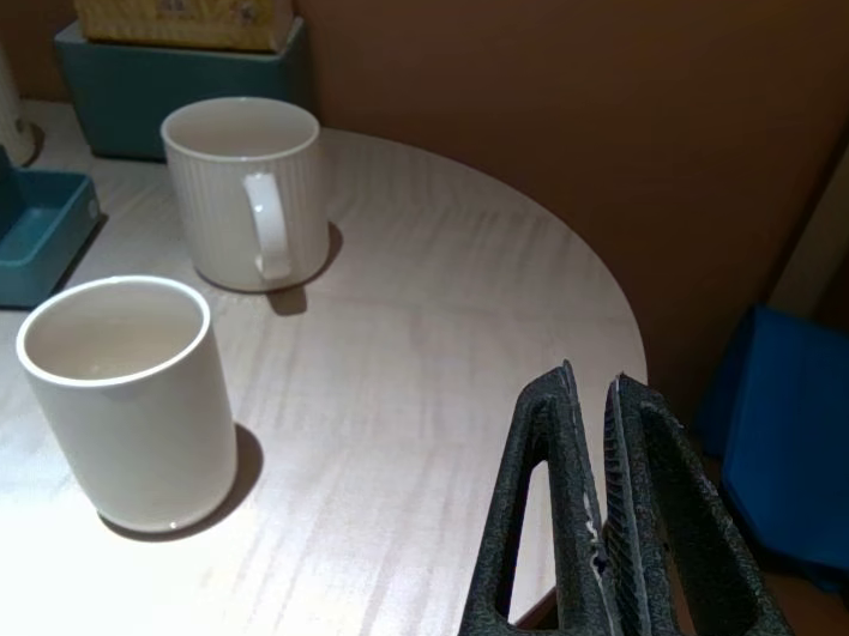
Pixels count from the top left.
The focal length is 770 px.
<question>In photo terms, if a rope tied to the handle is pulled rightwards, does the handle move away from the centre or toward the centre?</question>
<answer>toward the centre</answer>
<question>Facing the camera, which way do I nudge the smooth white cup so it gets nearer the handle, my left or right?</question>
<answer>left</answer>
